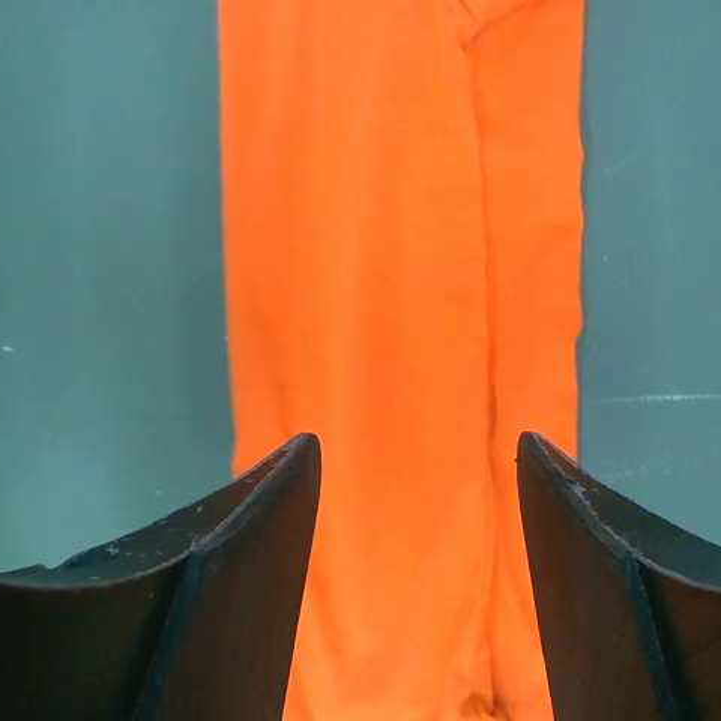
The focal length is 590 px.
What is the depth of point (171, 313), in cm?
31.8
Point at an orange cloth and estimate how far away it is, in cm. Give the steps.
Position in the image: (400, 134)
Edges: (230, 360), (574, 360)
Apparent span = 574 − 230 = 344 px
Physical span ≈ 17.5 cm
Depth = focal length × physical span / apparent span = 590 × 17.5 / 344 = 30.0 cm
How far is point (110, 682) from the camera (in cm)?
5.6
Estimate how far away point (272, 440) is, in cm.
29.9
